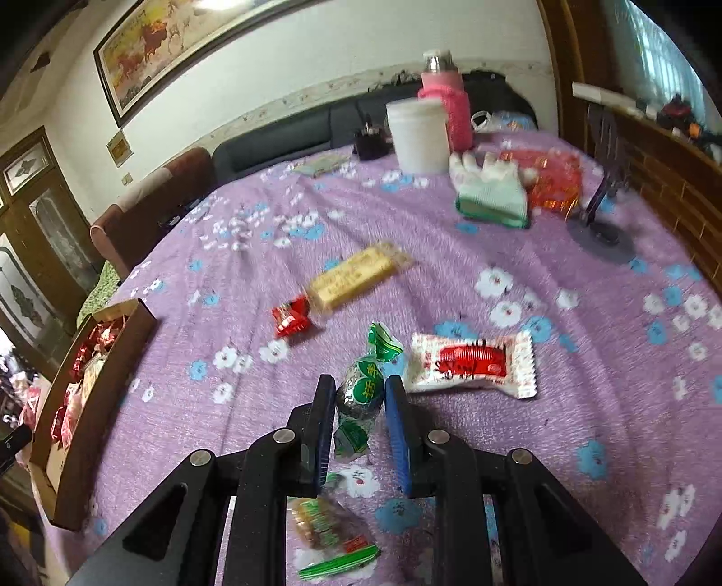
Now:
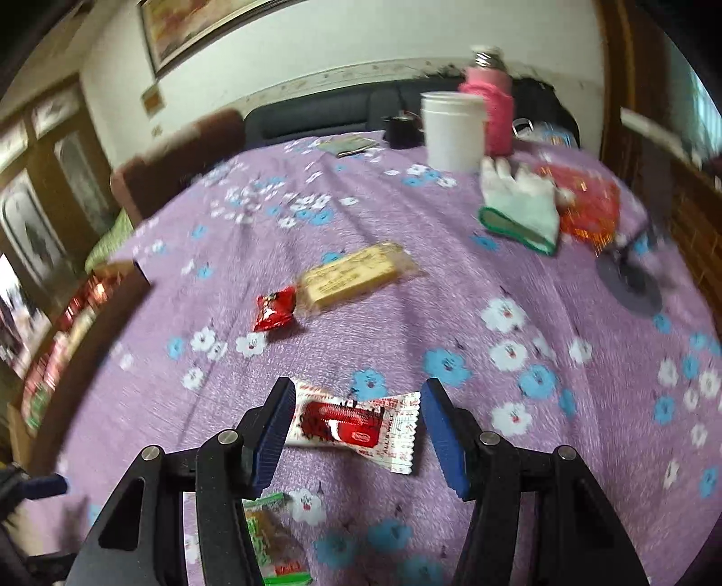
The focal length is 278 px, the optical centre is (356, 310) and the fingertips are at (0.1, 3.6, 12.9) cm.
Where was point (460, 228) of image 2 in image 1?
[442, 219]
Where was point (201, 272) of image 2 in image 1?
[208, 299]
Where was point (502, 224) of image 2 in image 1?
[477, 210]
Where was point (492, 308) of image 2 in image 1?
[483, 279]
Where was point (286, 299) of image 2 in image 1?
[300, 306]
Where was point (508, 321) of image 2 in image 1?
[499, 286]
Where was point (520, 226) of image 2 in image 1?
[494, 208]
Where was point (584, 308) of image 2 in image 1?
[563, 265]
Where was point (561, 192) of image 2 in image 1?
[525, 172]
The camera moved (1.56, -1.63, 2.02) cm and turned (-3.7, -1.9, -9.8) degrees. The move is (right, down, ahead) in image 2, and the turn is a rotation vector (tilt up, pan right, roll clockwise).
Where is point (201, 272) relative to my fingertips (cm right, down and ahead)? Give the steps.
In image 1: (208, 299)
Lens distortion: too large to triangulate
Depth ≈ 25.6 cm
Right of the camera ≈ -16.3 cm
Down from the camera ≈ -4.1 cm
Offset = (right, down, depth) - fingertips = (-16.3, -4.1, 25.6) - (0.1, 3.6, 12.9) = (-16.4, -7.7, 12.7) cm
If I closed now, would that point be between the fingertips? no
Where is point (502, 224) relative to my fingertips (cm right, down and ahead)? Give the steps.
In image 1: (477, 210)
Lens distortion: too large to triangulate
Depth ≈ 20.0 cm
Right of the camera ≈ 12.0 cm
Down from the camera ≈ -7.2 cm
Offset = (right, down, depth) - fingertips = (12.0, -7.2, 20.0) - (0.1, 3.6, 12.9) = (11.9, -10.8, 7.1) cm
If I closed now, would that point be between the fingertips? no
